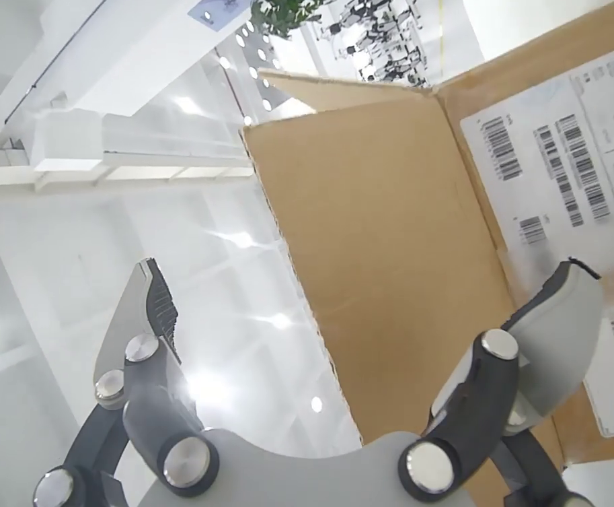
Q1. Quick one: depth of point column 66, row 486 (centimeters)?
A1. About 6.6 centimeters.

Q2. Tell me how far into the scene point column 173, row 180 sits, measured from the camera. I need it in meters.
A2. About 4.293 meters.

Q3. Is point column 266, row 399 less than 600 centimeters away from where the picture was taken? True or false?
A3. True.

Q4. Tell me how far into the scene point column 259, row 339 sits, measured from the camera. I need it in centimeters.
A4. About 451.1 centimeters.

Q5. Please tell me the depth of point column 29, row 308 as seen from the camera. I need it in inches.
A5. About 113.2 inches.

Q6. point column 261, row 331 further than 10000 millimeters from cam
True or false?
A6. False.

